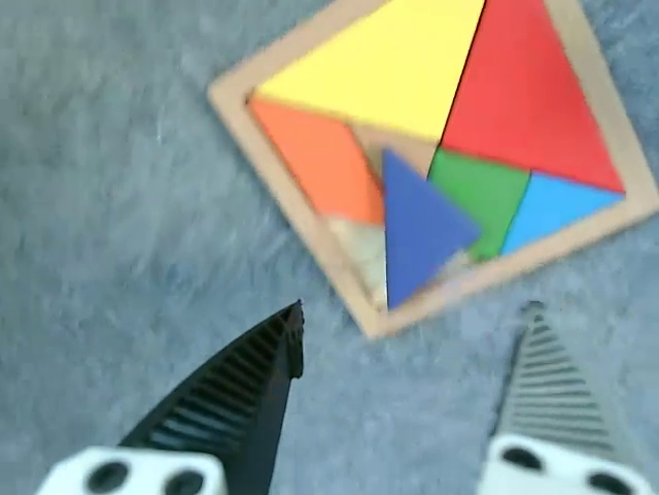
the depth at the square wooden tray seen at (311, 221)? (Unit: centimetres) Format: JSON

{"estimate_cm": 18.0}

depth from camera for the dark blue wooden triangle seen at (422, 232)
(Unit: centimetres) Format: JSON

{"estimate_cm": 17.3}

What's the length of the vector from the square wooden tray seen at (311, 221) to the surface at (234, 124)? (Unit: centimetres) Format: JSON

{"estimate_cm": 4.5}

The surface at (108, 300) — depth? (Unit: centimetres) Format: JSON

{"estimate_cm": 20.7}

Tell me the distance between the surface at (638, 361) and the dark blue wooden triangle seen at (422, 232). (Unit: centimetres) Format: JSON

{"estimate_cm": 11.4}

Need depth of the surface at (595, 62) from the camera. (Unit: centimetres) Format: JSON

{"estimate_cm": 15.2}

How much extra depth does the surface at (638, 361) have over the surface at (234, 124)? (Unit: centimetres) Format: JSON

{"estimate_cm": 3.1}

